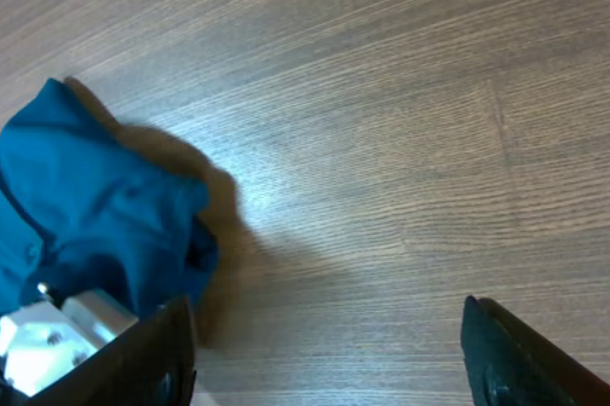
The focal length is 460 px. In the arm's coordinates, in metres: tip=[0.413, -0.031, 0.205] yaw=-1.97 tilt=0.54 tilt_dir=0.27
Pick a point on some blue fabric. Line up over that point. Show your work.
Blue fabric: at (84, 221)
Where the gripper would land: (458, 200)
Offset right in the picture ≈ -0.263 m
Offset up in the picture ≈ -0.023 m
Picture right, in the arm's axes = (cos(yaw), sin(yaw)) = (cos(-1.97), sin(-1.97)) = (-0.389, -0.921)
Picture up, in the arm's axes = (-sin(yaw), cos(yaw)) = (0.921, -0.389)
Move = offset right · picture right + offset up · picture up = -0.263 · (-0.389, -0.921) + (-0.023) · (0.921, -0.389) = (0.081, 0.251) m
Goal = tip + move = (0.413, -0.031) + (0.081, 0.251) = (0.494, 0.220) m
Distance to move = √(0.081² + 0.251²) = 0.264 m
Lined up to begin with (within 0.02 m)? 0.264 ≥ 0.02, so no
